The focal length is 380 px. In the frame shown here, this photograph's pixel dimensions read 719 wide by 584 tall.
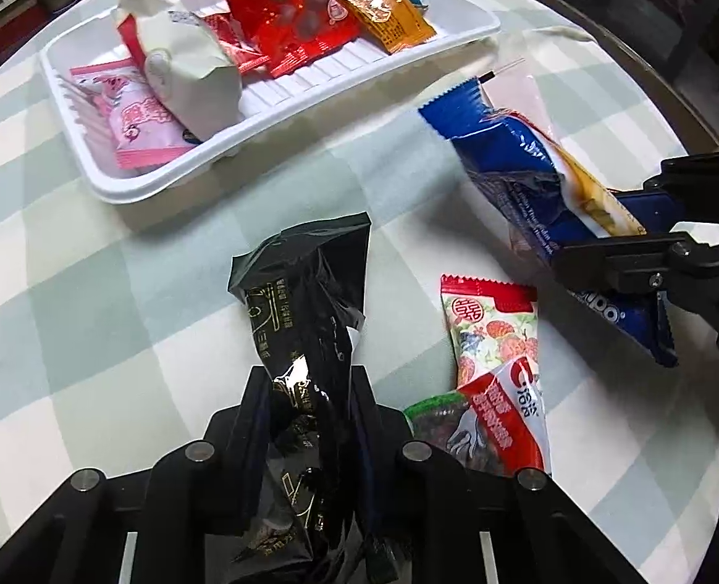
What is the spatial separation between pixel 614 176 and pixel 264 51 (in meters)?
0.234

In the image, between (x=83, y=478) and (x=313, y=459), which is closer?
(x=83, y=478)

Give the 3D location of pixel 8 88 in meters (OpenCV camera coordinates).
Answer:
(-0.282, -0.171, 0.176)

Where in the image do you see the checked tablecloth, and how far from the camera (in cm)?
(41,270), 13.4 cm

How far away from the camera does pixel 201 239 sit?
15.1cm

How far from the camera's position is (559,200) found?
112mm

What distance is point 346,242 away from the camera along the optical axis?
0.405 feet

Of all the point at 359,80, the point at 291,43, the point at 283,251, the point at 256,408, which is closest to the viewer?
the point at 256,408

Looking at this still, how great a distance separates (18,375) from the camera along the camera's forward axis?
115 millimetres

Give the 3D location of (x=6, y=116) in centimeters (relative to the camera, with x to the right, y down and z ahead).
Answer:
(-25.3, -13.1, 16.5)

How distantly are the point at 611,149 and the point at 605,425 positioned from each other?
0.605 feet

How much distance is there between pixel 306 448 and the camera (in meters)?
0.093

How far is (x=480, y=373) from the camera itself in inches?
5.12

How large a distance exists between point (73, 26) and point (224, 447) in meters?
0.387

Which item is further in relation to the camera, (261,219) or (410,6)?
(410,6)

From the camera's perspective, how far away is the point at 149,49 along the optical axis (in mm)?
128

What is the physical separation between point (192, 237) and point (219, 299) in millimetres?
31

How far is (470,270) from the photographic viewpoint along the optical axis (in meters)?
0.162
